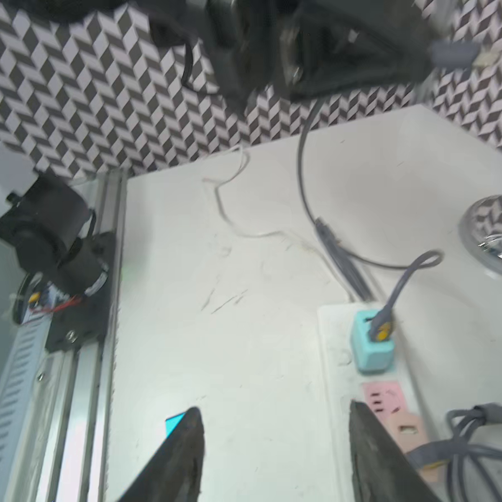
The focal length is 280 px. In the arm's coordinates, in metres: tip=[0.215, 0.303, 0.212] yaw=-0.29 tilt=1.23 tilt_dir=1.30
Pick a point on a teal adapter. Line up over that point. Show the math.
Teal adapter: at (373, 344)
Spot straight below the gripper: (268, 500)
Error right in the image: about 0.096 m
Error up in the image: about 0.094 m
Image right, in the arm's axes = (cos(yaw), sin(yaw)) = (cos(-0.29), sin(-0.29)) = (0.958, -0.286)
Image up, in the arm's axes = (-sin(yaw), cos(yaw)) = (0.286, 0.958)
Move = error right * image right + error up * image up = 0.096 * (0.958, -0.286) + 0.094 * (0.286, 0.958) = (0.119, 0.063) m
Target = tip + move = (0.215, 0.303) + (0.119, 0.063) = (0.334, 0.366) m
Distance to move = sqrt(0.119^2 + 0.063^2) = 0.135 m
Lined up to begin with (within 0.02 m)? 0.135 >= 0.02, so no
